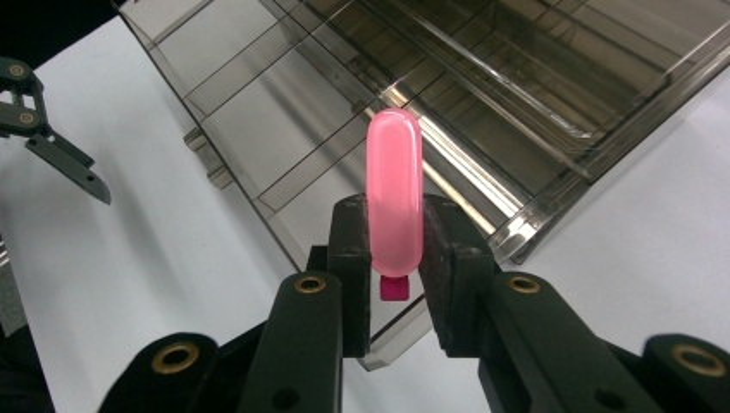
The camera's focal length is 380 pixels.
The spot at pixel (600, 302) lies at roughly 0.19 m from the camera.
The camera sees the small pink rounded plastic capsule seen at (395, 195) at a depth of 0.09 m.
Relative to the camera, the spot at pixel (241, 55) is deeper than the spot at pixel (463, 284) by 0.11 m.
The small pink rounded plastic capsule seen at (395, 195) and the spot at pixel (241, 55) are 0.14 m apart.
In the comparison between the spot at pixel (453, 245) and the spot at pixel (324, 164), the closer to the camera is the spot at pixel (453, 245).
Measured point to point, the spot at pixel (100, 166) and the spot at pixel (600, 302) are 0.34 m apart.
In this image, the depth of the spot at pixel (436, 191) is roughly 0.22 m.
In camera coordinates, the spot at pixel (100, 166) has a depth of 0.29 m.
